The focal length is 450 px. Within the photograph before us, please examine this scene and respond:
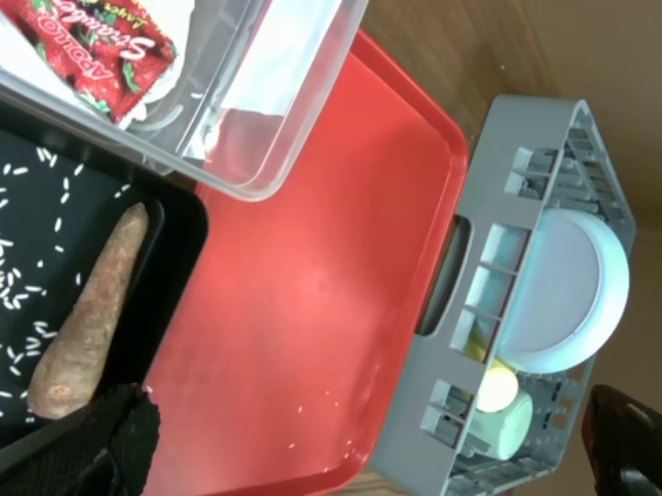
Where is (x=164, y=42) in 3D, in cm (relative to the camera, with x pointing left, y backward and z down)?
(8.7, -24.3, -10.9)

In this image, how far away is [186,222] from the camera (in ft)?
0.921

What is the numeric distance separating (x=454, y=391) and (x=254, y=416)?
22.0 cm

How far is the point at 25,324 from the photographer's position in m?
0.257

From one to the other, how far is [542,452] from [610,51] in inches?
25.55

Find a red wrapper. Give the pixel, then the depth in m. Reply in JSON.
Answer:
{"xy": [95, 48], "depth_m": 0.227}

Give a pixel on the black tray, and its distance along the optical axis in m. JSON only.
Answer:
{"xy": [164, 228], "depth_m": 0.292}

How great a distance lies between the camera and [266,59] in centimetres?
26.5

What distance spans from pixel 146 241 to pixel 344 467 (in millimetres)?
333

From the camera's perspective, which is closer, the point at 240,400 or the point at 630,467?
the point at 630,467

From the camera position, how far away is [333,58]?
23.0 cm

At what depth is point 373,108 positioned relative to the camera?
1.306 ft

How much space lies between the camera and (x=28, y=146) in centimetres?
24.1

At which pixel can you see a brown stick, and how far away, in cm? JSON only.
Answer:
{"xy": [87, 324], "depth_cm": 25.8}

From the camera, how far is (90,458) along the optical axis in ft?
0.258

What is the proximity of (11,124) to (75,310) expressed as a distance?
101mm

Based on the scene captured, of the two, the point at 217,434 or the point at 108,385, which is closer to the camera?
the point at 108,385

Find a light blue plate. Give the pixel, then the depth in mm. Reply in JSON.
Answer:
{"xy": [570, 291], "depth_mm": 410}

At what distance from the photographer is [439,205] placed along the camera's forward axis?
1.632 ft

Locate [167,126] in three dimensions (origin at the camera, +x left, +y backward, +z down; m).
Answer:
(0.098, -0.279, -0.074)

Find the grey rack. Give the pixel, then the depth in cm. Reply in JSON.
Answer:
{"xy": [535, 166], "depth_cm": 48.0}

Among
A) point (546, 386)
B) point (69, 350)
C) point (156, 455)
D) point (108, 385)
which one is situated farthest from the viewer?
point (546, 386)

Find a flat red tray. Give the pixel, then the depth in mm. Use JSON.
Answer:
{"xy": [330, 277], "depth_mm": 407}
